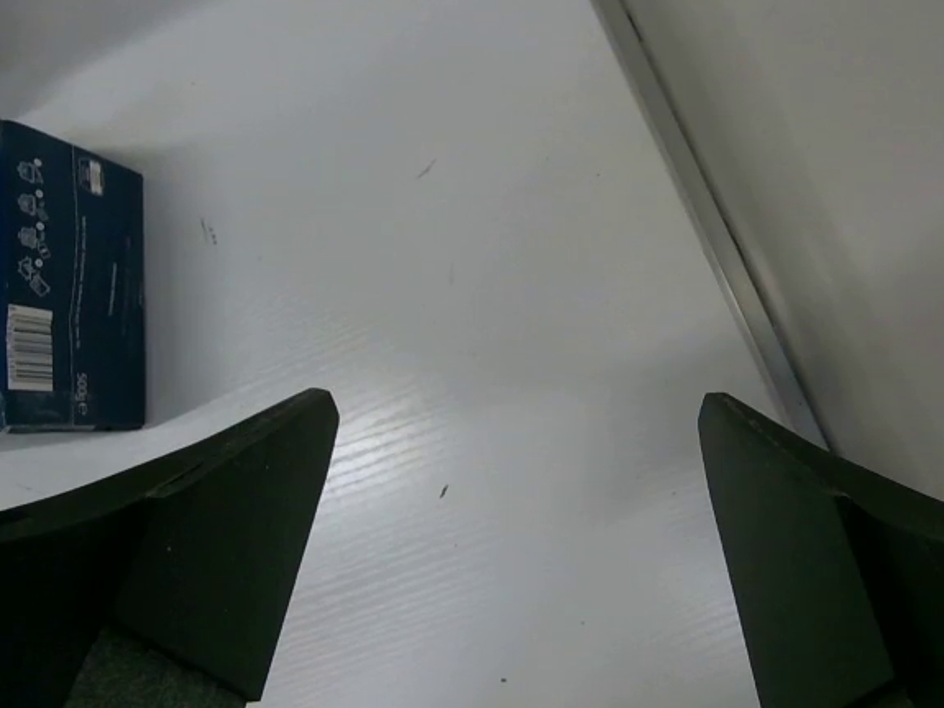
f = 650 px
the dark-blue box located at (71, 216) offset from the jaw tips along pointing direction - 145 millimetres
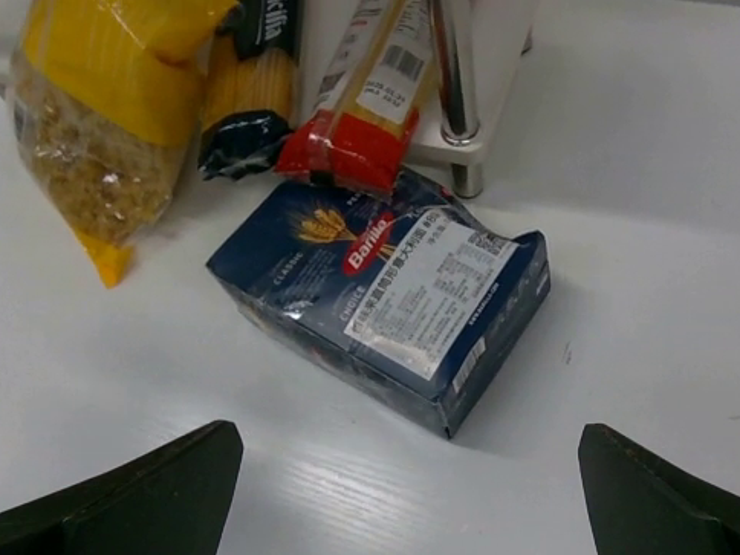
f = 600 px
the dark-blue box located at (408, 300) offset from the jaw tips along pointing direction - 185 millimetres
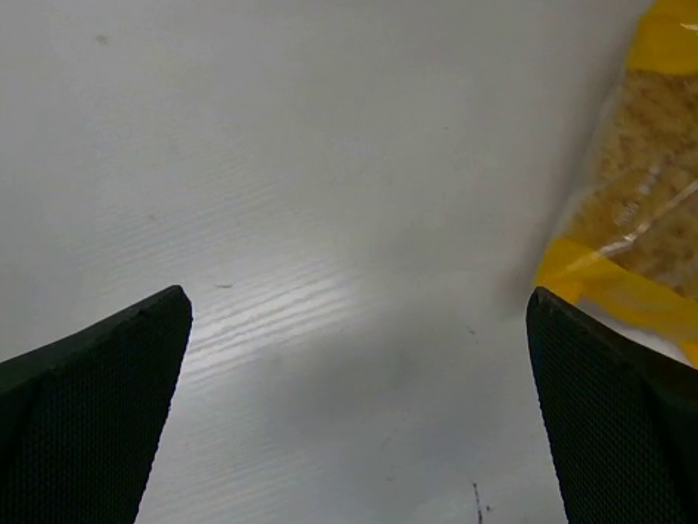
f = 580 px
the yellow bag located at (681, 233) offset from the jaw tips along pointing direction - 97 millimetres
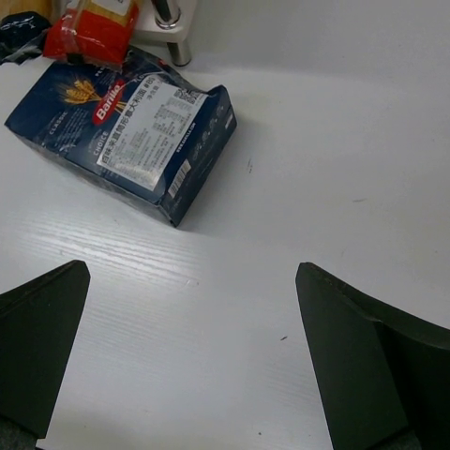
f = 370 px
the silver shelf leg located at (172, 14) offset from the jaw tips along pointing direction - 319 millimetres
